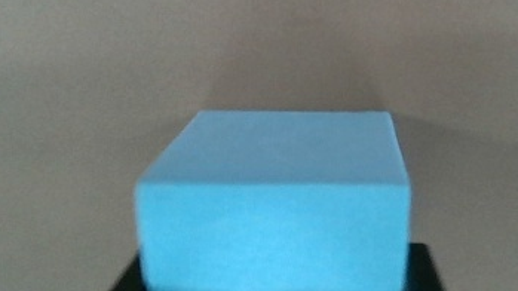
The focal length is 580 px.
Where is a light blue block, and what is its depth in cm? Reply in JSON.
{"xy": [275, 213], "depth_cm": 11.8}
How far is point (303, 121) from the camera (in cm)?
16.6
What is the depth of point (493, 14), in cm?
17.2
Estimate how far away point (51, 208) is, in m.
0.189
